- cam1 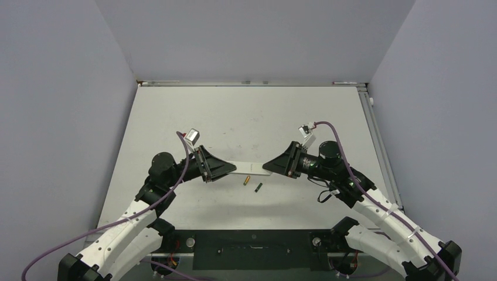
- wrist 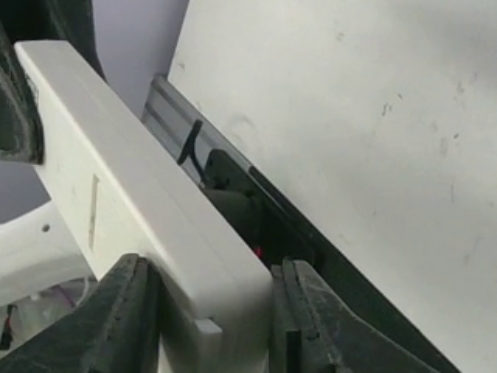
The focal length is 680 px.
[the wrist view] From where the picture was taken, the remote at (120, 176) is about 16 cm away.
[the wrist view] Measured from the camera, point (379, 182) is 47 cm away.
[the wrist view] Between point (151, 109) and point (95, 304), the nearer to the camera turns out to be point (95, 304).
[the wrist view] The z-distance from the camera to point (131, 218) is 15 cm.
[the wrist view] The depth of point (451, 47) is 43 cm.
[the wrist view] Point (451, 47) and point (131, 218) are 33 cm apart.
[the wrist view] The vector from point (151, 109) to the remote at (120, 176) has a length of 67 cm.
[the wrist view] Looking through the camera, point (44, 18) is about 26 cm away.
